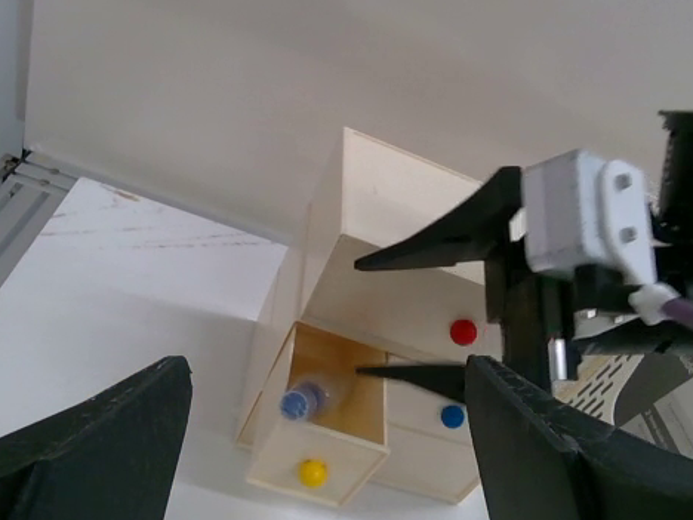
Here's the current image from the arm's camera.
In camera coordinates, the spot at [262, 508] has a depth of 45.8 cm.
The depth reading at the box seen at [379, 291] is 39.3 cm.
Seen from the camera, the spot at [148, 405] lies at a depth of 11.8 cm.
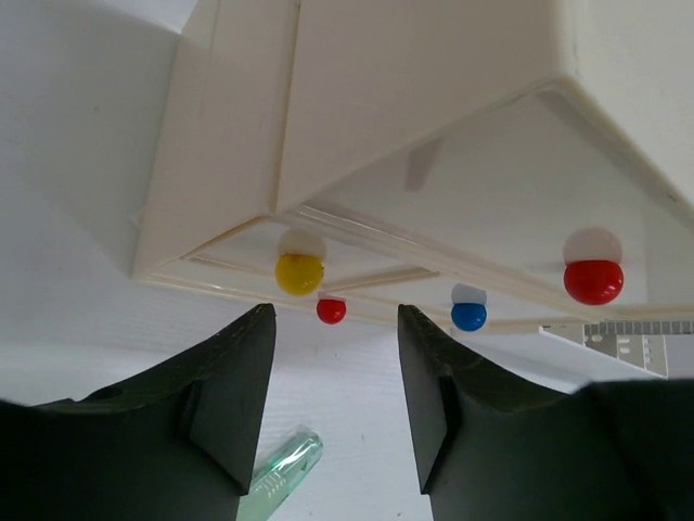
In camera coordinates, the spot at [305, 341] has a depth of 30.5 cm.
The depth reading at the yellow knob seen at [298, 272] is 16.3 cm.
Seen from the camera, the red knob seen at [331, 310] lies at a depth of 26.8 cm.
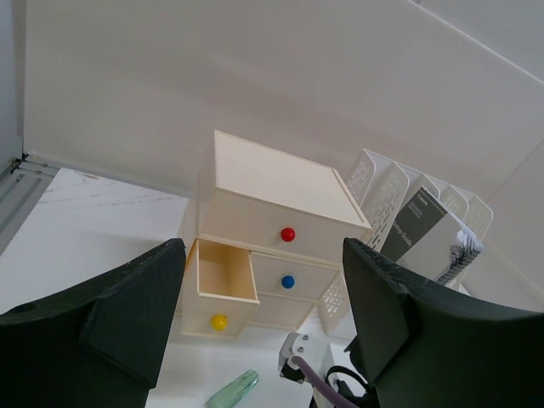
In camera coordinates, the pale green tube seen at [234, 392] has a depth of 43.7 cm.
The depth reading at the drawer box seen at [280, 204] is 41.5 cm.
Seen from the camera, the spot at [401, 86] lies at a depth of 72.5 cm.
